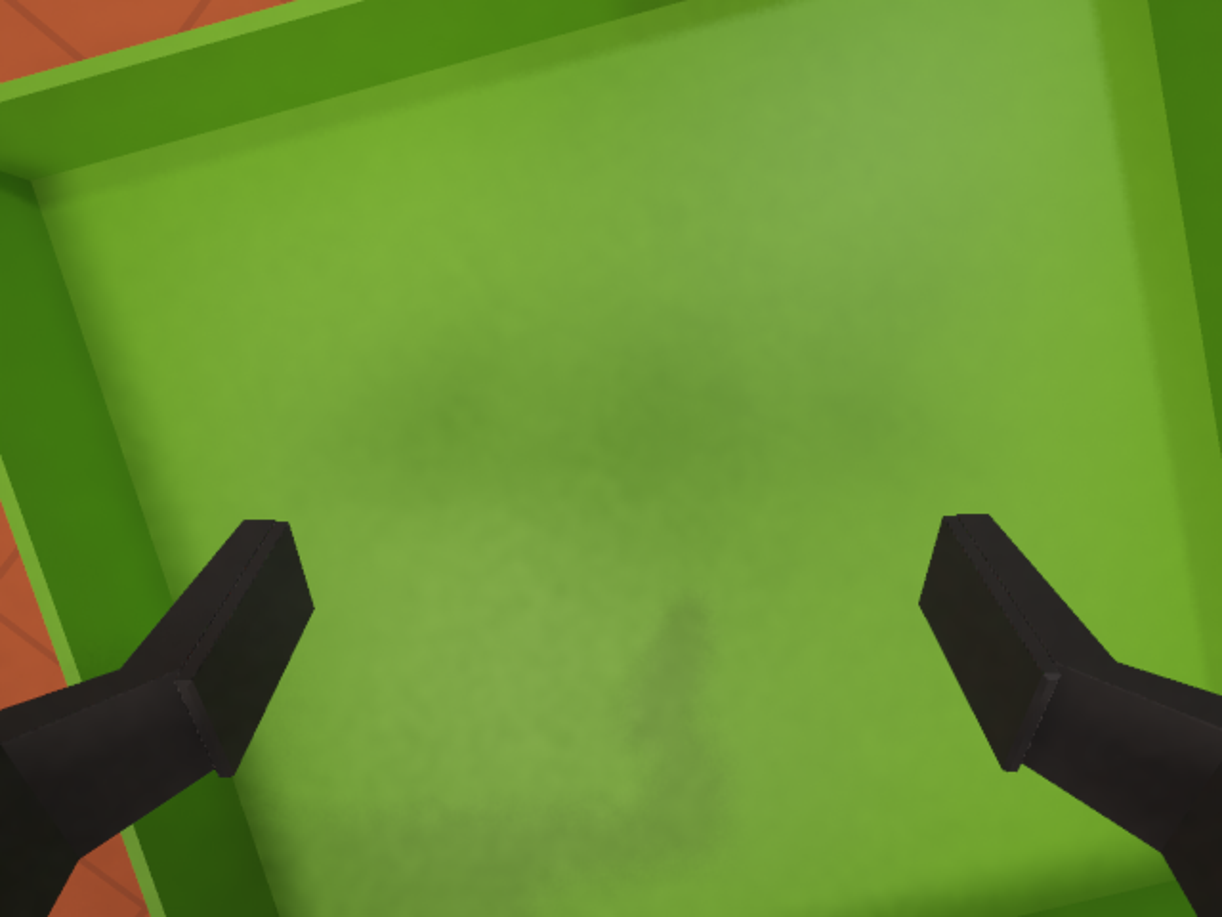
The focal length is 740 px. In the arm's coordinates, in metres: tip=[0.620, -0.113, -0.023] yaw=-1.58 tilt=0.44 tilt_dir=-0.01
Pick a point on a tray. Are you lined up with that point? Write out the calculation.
Tray: at (625, 430)
Where the gripper would land: (614, 485)
Error right in the picture ~ 0.003 m
Error up in the picture ~ 0.012 m
Picture right, in the arm's axes = (cos(yaw), sin(yaw)) = (cos(-1.58), sin(-1.58)) = (-0.009, -1.000)
Picture up, in the arm's axes = (-sin(yaw), cos(yaw)) = (1.000, -0.009)
Move = error right * picture right + error up * picture up = 0.003 * (-0.009, -1.000) + 0.012 * (1.000, -0.009) = (0.012, -0.003) m
Target = tip + move = (0.620, -0.113) + (0.012, -0.003) = (0.632, -0.116) m
Distance to move = sqrt(0.012**2 + (-0.003)**2) = 0.012 m
Lined up (within 0.02 m)? 0.012 < 0.02, so yes
